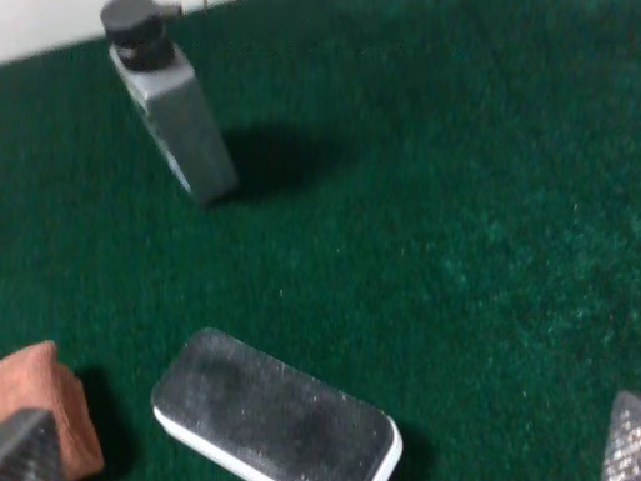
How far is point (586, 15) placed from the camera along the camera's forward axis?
0.55 metres

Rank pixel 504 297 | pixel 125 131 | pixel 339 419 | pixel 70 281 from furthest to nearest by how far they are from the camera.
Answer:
pixel 125 131 → pixel 70 281 → pixel 504 297 → pixel 339 419

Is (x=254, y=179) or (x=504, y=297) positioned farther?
(x=254, y=179)

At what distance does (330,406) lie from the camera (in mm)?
371

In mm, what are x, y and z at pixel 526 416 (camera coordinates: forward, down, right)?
(385, 89, 104)

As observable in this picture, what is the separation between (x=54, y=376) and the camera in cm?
41.2

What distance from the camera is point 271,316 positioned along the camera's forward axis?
446 millimetres

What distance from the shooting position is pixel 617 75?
1.686 ft

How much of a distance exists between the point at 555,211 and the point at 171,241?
0.24 meters

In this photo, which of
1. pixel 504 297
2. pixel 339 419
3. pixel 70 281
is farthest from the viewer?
pixel 70 281

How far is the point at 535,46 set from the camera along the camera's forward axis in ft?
1.78

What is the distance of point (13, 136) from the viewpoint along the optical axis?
58.2cm

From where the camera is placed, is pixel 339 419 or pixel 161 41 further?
pixel 161 41

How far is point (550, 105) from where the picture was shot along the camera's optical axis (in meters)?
0.51

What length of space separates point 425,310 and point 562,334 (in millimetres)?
74

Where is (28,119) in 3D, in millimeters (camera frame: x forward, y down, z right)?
(591, -93, -225)

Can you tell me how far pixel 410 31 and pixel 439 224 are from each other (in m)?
0.18

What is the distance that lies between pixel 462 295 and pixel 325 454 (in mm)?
129

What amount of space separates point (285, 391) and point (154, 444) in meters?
0.09

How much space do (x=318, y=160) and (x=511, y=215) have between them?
0.13m

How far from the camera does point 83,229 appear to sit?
51.5 cm

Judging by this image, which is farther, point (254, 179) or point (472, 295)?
point (254, 179)

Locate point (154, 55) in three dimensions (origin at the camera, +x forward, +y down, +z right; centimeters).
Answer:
(43.5, -10.5, -9.4)
